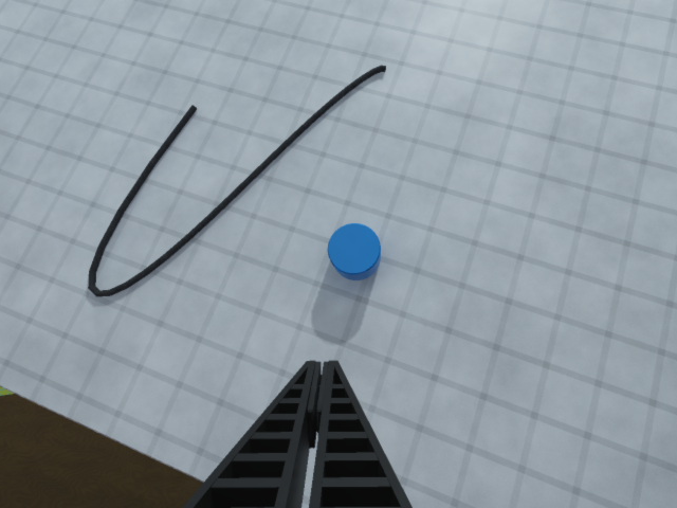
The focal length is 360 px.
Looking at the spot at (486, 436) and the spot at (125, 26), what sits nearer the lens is the spot at (486, 436).
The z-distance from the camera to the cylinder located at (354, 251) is 0.303 m.
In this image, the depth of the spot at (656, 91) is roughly 0.337 m.
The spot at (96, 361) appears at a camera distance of 0.340 m.
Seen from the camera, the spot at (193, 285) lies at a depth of 0.347 m.
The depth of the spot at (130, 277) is 0.357 m.
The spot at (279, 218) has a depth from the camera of 0.353 m.
